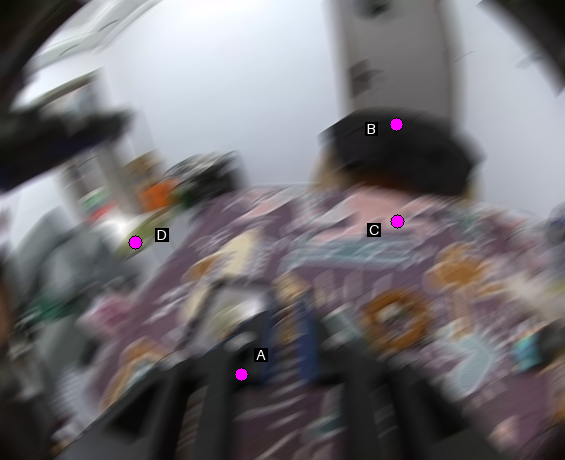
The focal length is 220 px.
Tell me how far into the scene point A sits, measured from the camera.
6.6 cm
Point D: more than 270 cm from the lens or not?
no
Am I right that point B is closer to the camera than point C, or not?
no
